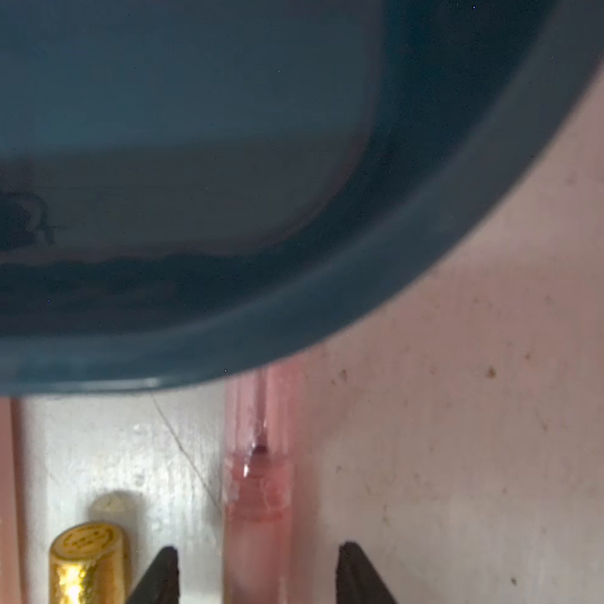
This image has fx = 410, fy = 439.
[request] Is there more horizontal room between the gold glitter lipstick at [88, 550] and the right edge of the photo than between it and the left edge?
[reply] yes
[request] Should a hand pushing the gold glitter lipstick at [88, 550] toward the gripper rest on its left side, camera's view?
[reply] yes
